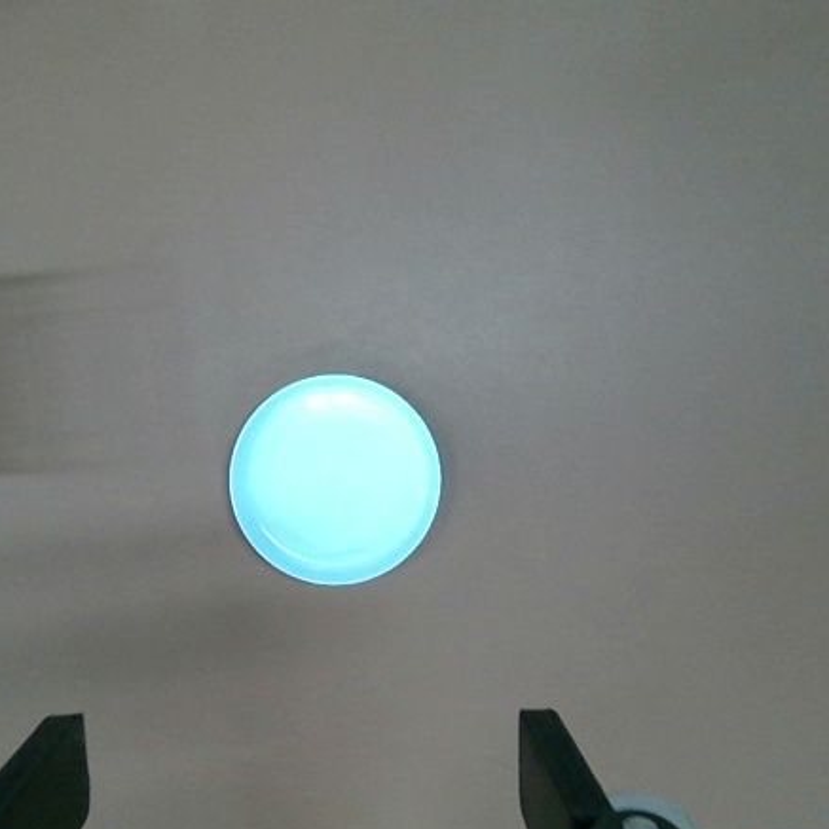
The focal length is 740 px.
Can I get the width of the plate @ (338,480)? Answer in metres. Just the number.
0.188
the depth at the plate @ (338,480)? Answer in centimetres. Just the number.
65.9
